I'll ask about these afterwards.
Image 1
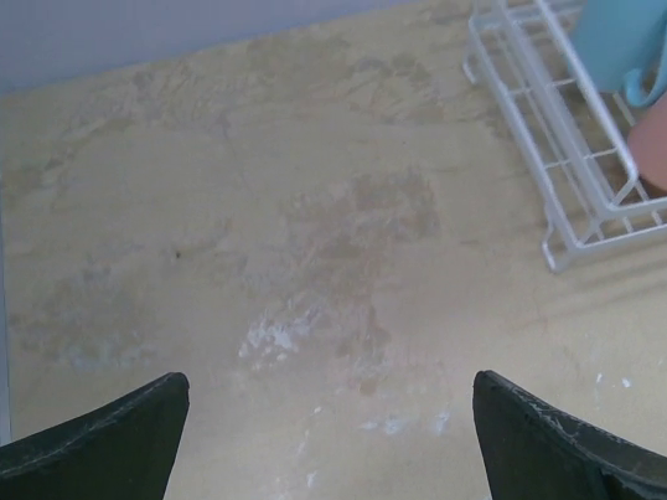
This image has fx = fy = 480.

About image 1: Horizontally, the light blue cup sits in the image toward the right.
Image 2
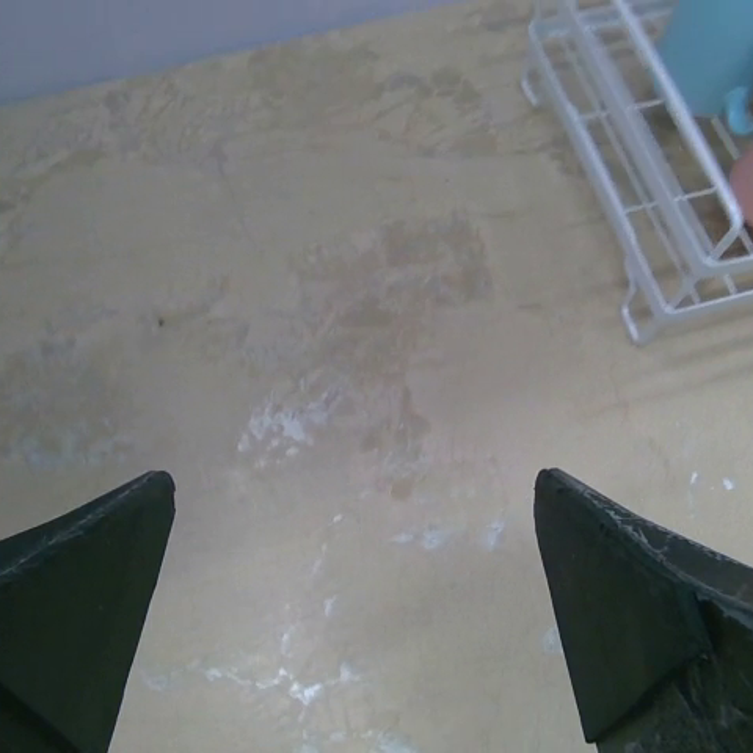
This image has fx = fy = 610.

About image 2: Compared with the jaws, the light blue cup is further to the right in the image.
